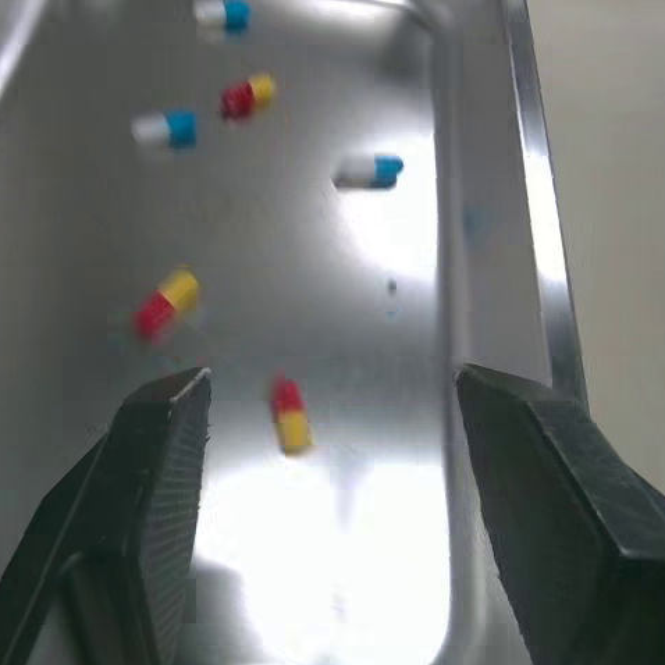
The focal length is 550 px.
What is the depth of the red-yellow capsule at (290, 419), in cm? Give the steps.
True size: about 2.1 cm
Edges: (283, 377), (297, 453)
Size in pixels = sqrt((297 - 283)^2 + (453 - 377)^2) = 77 px
Distance from the camera = focal length * true size / size in pixels = 550 * 2.1 / 77 = 15.0 cm
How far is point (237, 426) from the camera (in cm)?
14.2
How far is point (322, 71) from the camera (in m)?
0.210
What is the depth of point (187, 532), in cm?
8.3
